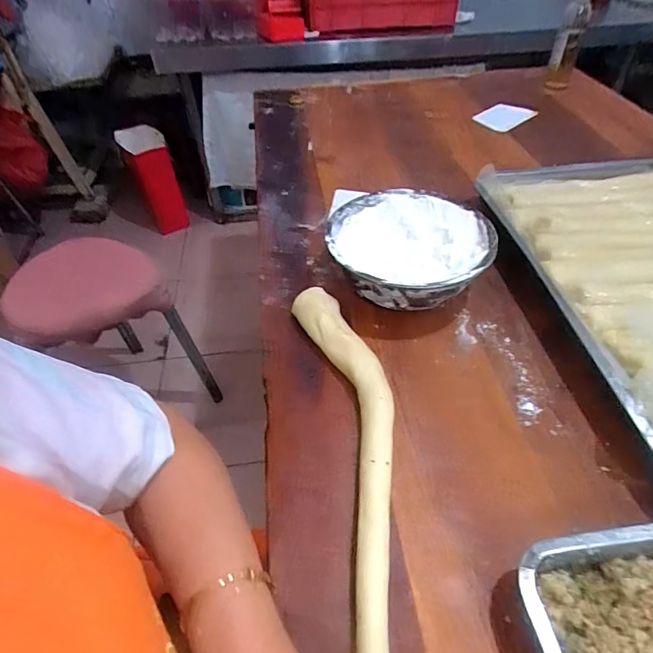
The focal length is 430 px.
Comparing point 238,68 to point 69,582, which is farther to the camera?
point 238,68

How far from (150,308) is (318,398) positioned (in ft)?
2.134

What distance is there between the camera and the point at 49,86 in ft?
5.703

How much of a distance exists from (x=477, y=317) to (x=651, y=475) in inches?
10.24

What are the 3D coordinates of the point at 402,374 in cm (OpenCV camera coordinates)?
(9.4, 6.0, 52.7)

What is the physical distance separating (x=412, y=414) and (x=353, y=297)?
0.204 meters

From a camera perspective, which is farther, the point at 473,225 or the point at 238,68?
the point at 238,68

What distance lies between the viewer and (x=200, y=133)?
6.102ft

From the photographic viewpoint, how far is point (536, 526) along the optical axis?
391 mm

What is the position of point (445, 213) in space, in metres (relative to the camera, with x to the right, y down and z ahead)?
(0.173, -0.164, 0.625)

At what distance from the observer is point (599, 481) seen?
1.361 feet

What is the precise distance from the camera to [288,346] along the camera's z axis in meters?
0.554

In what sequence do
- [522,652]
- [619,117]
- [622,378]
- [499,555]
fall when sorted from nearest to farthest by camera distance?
[522,652], [499,555], [622,378], [619,117]

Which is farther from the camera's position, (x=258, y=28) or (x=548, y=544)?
(x=258, y=28)

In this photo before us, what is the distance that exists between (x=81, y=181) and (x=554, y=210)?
206.7 cm

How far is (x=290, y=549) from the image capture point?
383mm

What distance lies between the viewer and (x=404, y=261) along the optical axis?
0.590 metres

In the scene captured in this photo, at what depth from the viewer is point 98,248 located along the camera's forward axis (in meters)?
1.016

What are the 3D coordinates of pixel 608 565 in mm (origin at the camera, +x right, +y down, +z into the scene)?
(231, 196, 343)

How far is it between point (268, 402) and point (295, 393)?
3.4cm

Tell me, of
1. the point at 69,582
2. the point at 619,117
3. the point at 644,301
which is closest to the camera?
the point at 69,582

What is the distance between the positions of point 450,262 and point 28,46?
195.0 cm

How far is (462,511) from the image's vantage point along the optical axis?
1.329 ft
